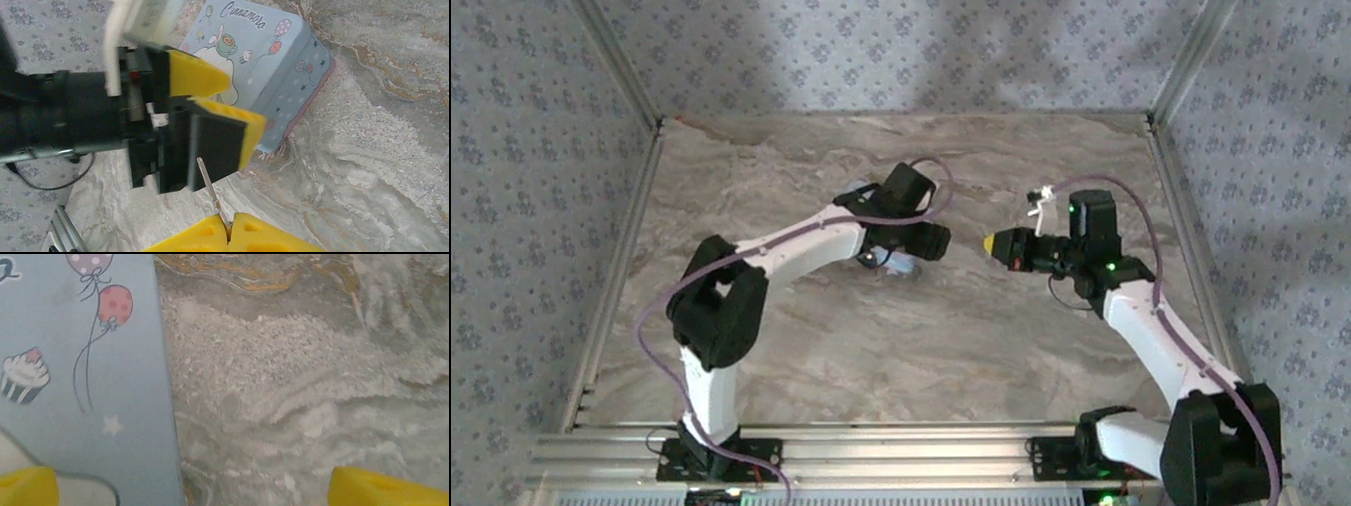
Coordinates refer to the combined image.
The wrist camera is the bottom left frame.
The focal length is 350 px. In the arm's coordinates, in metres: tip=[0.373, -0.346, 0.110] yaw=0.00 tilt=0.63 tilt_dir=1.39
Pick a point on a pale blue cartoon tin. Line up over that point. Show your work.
Pale blue cartoon tin: pixel (32, 365)
Going straight down, the gripper lands at: (186, 477)
Error right in the picture ≈ -0.047 m
Error up in the picture ≈ 0.034 m
Picture right, in the arm's axes = (cos(yaw), sin(yaw)) = (cos(0.00), sin(0.00)) = (1.000, 0.000)
Picture up, in the arm's axes = (-sin(yaw), cos(yaw)) = (0.000, 1.000)
Move = error right · picture right + error up · picture up = -0.047 · (1.000, 0.000) + 0.034 · (0.000, 1.000) = (-0.047, 0.034) m
Target = tip + move = (0.373, -0.346) + (-0.047, 0.034) = (0.326, -0.312) m
Length of the move = √((-0.047)² + 0.034²) = 0.058 m
Lined up already (within 0.02 m)? 0.058 ≥ 0.02, so no
